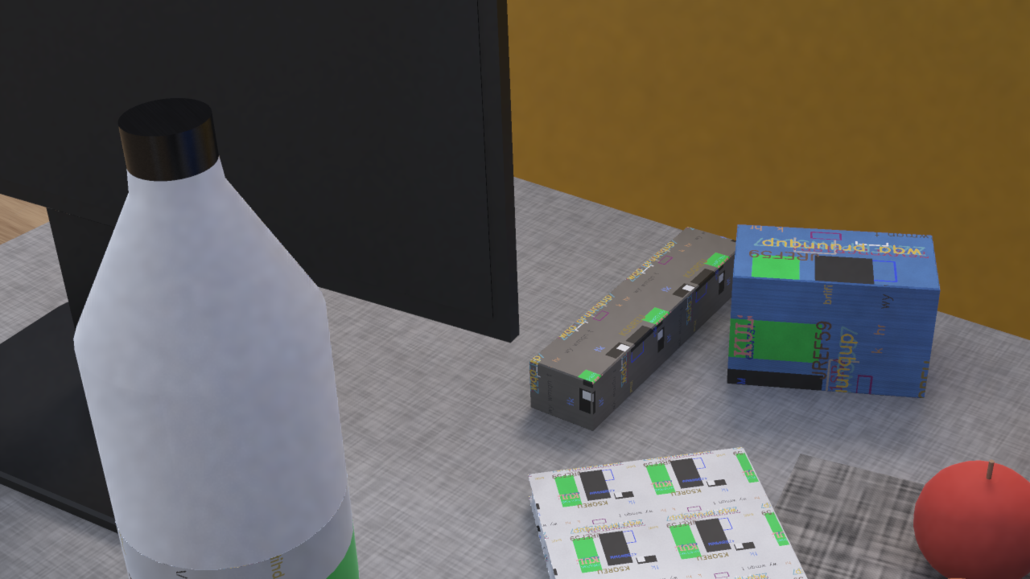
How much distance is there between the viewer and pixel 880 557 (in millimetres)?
710

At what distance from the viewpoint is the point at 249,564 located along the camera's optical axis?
49.6cm

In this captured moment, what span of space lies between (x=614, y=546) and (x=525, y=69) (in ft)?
2.530

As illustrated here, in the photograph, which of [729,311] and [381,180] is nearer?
[381,180]

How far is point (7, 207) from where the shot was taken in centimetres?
238.5

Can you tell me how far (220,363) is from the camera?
45.5 centimetres

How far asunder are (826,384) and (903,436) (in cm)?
5.8

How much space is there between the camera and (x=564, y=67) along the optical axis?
1353 millimetres

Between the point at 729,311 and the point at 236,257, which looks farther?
the point at 729,311

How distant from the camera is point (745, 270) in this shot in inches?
31.89

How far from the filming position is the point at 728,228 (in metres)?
1.316

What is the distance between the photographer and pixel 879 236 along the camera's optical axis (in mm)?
839

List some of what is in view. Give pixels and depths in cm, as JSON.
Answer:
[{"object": "bottle", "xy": [211, 375], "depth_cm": 45.5}]

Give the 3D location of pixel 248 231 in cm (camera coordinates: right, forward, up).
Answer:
(-9.0, 46.5, 2.0)

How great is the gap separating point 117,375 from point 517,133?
1001mm

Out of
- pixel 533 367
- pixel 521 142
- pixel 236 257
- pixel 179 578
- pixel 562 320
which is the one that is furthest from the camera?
pixel 521 142

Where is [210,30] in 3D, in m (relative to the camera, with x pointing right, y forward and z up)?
(-0.142, 0.645, 0.120)

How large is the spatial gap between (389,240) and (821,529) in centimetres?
27.8
